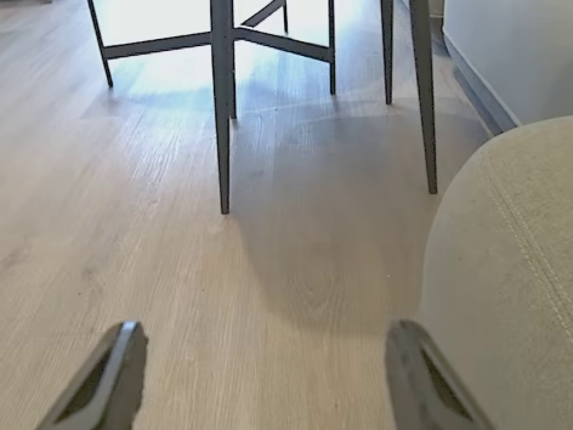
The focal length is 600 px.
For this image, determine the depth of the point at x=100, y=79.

approximately 1891 mm

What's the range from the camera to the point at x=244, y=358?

approximately 774 mm

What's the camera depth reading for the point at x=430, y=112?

approximately 1046 mm

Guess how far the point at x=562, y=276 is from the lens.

approximately 338 mm

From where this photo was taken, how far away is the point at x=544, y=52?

approximately 951 mm

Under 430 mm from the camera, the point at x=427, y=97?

nope

